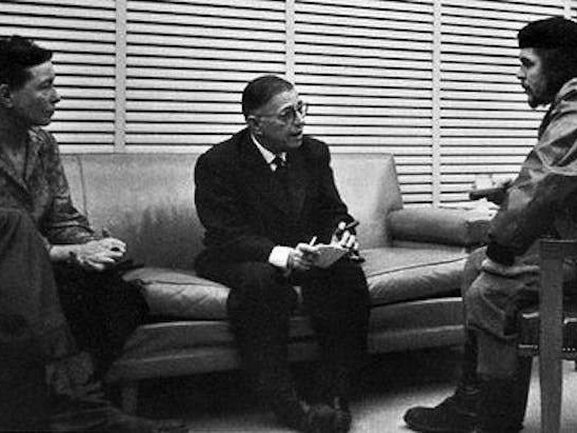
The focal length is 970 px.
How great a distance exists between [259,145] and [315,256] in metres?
0.67

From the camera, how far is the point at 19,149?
3522 mm

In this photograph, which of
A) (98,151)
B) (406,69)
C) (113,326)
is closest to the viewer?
(113,326)

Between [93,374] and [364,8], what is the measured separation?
2902 mm

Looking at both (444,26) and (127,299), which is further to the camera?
(444,26)

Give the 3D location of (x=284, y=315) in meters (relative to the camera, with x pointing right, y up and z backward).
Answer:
(-0.01, -0.37, -3.60)

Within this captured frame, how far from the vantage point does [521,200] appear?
3.01 meters

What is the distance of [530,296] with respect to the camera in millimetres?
3123

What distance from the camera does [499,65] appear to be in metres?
5.88

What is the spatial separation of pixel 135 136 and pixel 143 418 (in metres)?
1.75

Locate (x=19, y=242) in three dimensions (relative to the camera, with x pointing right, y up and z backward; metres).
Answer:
(-0.82, -0.08, -2.97)

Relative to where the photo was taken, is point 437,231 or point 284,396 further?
point 437,231

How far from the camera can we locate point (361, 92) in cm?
533

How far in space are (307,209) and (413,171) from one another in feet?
5.35

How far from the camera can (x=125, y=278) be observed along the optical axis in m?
3.76

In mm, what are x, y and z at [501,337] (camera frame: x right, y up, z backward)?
(692, -393, -3113)

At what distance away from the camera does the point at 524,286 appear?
10.2ft

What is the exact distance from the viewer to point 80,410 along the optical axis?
3093 mm

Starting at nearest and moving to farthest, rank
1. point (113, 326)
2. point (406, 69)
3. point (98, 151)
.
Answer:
point (113, 326), point (98, 151), point (406, 69)

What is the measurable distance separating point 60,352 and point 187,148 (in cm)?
205

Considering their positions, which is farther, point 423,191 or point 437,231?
point 423,191

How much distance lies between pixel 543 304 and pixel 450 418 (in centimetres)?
77

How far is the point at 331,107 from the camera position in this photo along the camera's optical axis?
5245 mm
